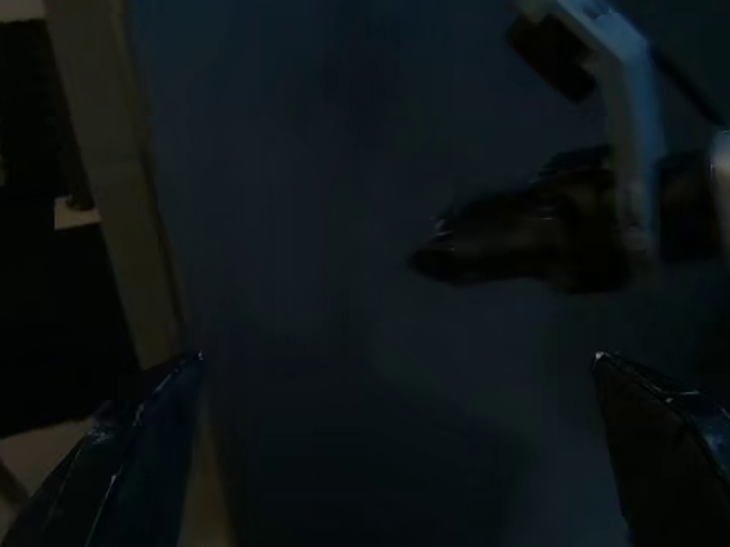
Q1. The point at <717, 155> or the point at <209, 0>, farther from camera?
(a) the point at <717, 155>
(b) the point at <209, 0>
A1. b

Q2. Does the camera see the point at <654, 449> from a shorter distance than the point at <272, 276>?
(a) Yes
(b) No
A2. a

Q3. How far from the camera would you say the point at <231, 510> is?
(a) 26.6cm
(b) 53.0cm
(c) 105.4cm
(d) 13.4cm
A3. b

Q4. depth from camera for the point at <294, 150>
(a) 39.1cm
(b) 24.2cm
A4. a

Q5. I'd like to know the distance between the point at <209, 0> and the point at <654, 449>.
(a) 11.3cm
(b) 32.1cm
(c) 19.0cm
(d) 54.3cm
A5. b

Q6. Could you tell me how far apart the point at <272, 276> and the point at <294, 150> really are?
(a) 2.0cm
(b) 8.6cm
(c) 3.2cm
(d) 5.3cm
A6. b

